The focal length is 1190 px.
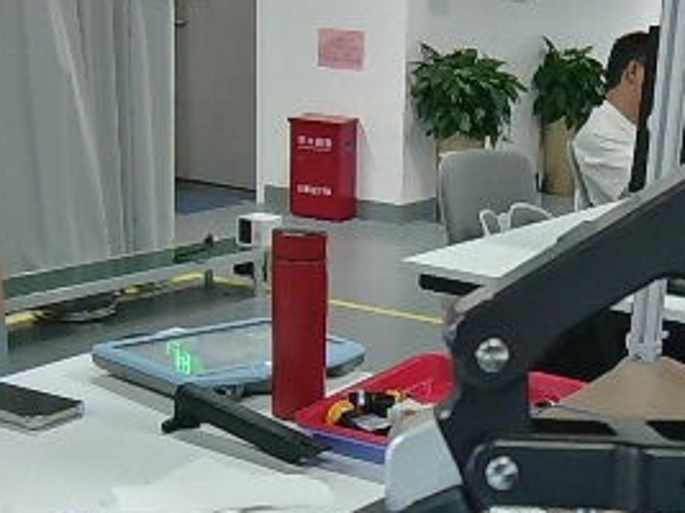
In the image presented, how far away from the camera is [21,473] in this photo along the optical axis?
48.63 inches

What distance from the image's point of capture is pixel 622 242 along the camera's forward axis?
7.57 inches

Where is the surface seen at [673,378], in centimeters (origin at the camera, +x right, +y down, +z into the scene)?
(38.2, 13.9, 134.2)

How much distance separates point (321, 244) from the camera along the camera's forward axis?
136.3 cm

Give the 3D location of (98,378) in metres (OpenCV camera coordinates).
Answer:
(-0.303, 0.155, 1.542)

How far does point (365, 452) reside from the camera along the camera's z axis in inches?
49.54

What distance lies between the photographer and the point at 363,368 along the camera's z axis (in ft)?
5.041

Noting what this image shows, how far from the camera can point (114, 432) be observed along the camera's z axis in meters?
1.354

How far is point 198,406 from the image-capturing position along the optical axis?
53.74 inches

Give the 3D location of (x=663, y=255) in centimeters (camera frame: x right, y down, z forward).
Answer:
(5.3, -0.1, 19.3)

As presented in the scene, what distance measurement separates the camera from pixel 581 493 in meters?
0.190

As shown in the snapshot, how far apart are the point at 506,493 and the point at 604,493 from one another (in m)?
0.016

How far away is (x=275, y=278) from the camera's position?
137.8 cm
